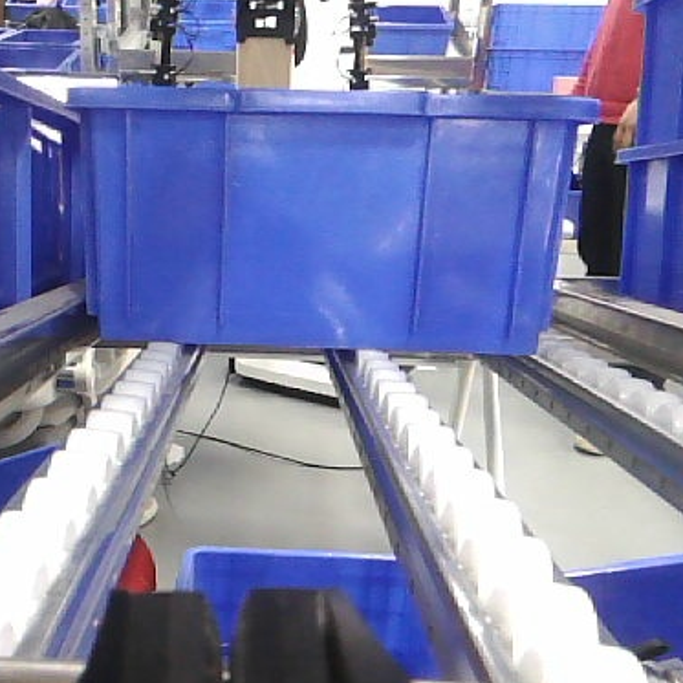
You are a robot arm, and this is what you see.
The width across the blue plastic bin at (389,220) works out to 17.4 cm.
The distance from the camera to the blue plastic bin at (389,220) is 62.8 cm.
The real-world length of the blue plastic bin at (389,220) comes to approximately 32.8 cm.
